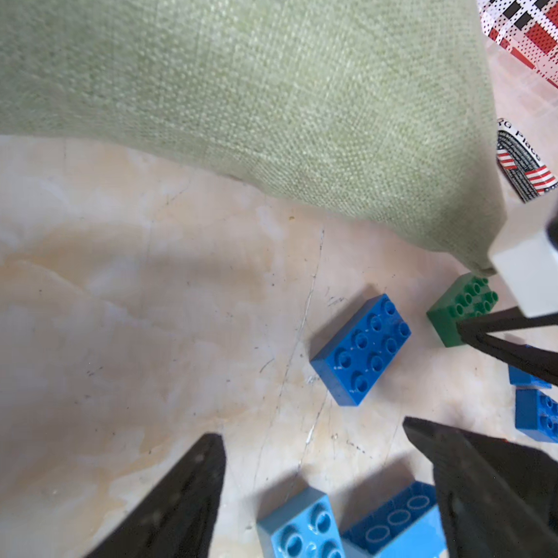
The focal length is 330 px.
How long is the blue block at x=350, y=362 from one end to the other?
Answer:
Around 2.6 inches, longest side.
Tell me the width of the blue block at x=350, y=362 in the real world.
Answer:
About 1.4 inches across.
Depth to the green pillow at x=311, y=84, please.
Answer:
It's 4.3 inches away.
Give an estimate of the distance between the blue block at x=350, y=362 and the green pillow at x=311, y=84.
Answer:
That's roughly 5.3 inches.
